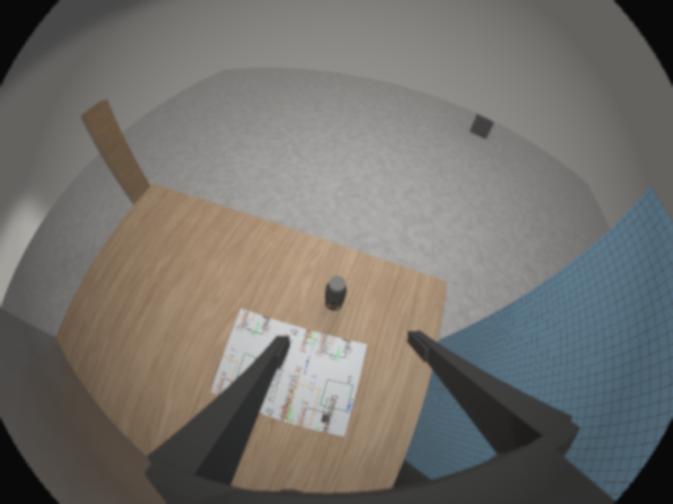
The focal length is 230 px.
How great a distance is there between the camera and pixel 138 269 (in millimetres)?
518

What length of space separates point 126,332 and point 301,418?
0.508 meters

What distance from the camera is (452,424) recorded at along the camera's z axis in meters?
0.552

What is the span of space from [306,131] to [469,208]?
1784 mm

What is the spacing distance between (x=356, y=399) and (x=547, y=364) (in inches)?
17.20

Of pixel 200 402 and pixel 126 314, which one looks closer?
pixel 200 402

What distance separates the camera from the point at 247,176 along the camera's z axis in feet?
5.913

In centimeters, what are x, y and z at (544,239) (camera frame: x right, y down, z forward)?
(214.7, -12.9, 172.1)

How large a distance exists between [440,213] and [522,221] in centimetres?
103.7

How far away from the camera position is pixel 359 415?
0.395 m

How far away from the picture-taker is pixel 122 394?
0.331m

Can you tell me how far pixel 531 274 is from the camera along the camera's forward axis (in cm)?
148.3

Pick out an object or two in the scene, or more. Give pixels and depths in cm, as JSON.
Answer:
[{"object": "bottle", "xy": [335, 293], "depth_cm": 44.0}]

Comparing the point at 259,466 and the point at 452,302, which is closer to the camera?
the point at 259,466

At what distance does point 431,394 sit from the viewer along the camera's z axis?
804mm

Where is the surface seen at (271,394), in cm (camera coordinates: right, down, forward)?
(-13.4, 29.4, 40.6)

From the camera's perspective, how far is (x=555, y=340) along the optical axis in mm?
325

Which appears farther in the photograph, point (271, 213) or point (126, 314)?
point (271, 213)
